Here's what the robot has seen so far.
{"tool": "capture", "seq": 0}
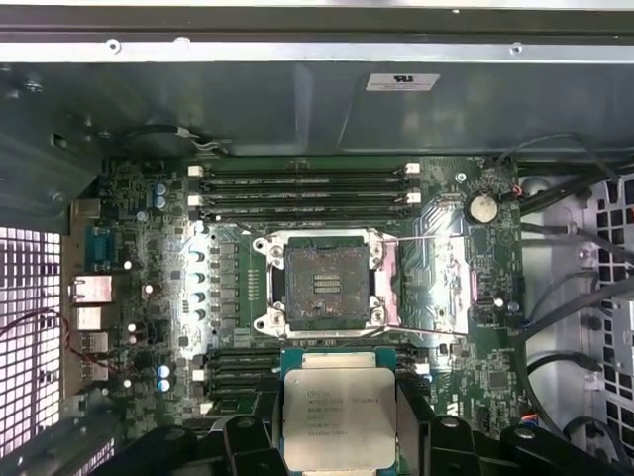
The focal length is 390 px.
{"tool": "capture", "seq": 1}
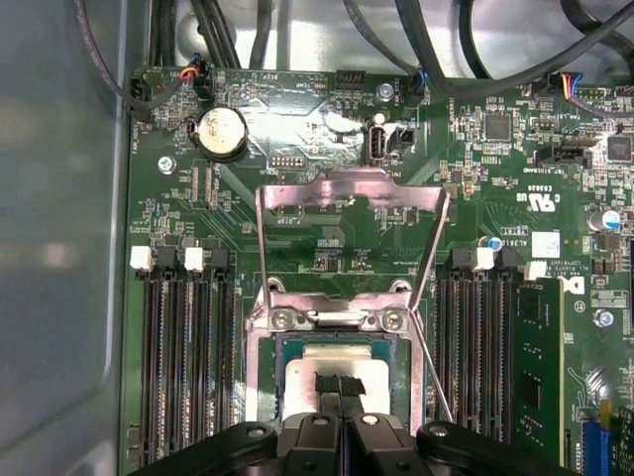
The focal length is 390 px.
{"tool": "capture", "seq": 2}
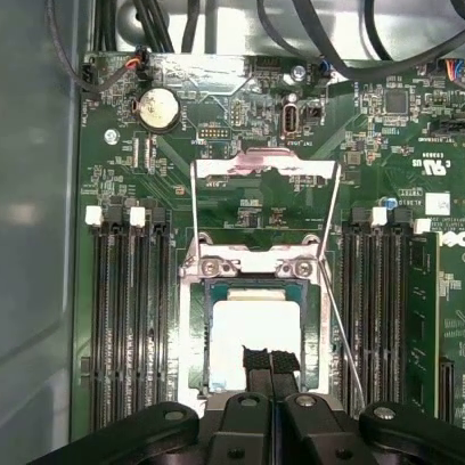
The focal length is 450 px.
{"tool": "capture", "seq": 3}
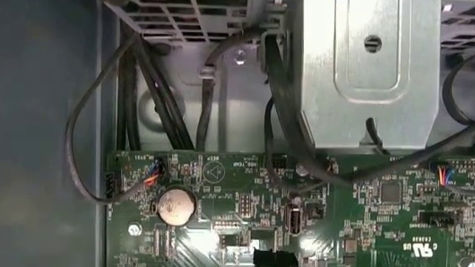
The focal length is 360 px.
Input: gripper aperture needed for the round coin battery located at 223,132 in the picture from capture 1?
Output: 2.4 cm
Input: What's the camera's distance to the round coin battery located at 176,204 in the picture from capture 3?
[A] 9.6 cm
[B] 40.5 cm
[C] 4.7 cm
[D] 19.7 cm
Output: D
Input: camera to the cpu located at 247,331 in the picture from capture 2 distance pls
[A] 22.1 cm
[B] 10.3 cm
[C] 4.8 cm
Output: A
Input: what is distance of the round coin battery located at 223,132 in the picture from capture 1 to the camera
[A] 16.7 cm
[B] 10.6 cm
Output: A
